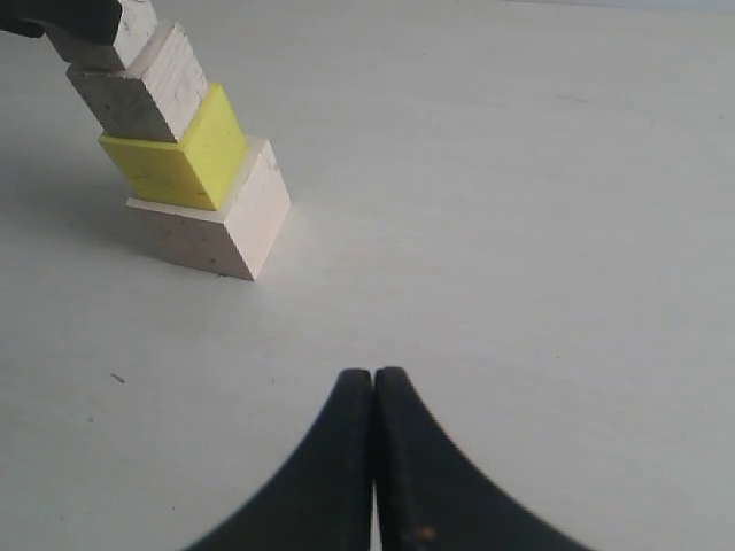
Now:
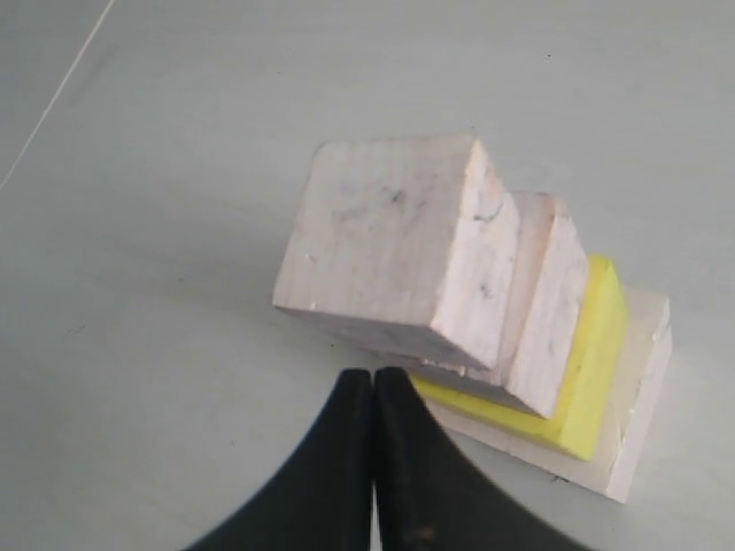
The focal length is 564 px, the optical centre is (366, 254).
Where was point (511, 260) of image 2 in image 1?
[151, 37]
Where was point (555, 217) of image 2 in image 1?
[175, 27]
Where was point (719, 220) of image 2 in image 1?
[323, 142]
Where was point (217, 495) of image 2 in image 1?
out of view
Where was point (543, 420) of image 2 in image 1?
[177, 145]
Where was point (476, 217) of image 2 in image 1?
out of view
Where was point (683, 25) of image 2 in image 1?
[319, 47]
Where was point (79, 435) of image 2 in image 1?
out of view
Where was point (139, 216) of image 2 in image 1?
out of view
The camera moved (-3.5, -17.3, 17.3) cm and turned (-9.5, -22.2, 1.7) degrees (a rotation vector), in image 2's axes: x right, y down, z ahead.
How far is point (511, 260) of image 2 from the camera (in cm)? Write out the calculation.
Same point in image 1: (151, 37)
Lens distortion: small
Corrected for the turn = (151, 37) rotated by (9.5, 22.2, -1.7) degrees = (365, -55)
Disparity in y = -55 - 260 = -315 px
Pixels from centre = -55 - 254 = -309 px
Depth = (focal length * move down - pixels from centre * move ahead) / disparity = (564 * (-17.3) - (-309) * 17.3) / (-315) = (-9757.2 - (-5345.7)) / (-315) = -4411.5 / (-315) = 14.0 cm
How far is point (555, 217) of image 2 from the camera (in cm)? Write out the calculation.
Same point in image 1: (175, 27)
Lens distortion: small
Corrected for the turn = (175, 27) rotated by (9.5, 22.2, -1.7) degrees = (387, -71)
Disparity in y = -71 - 217 = -288 px
Pixels from centre = -71 - 254 = -325 px
Depth = (focal length * move down - pixels from centre * move ahead) / disparity = (564 * (-17.3) - (-325) * 17.3) / (-288) = (-9757.2 - (-5622.5)) / (-288) = -4134.7 / (-288) = 14.4 cm
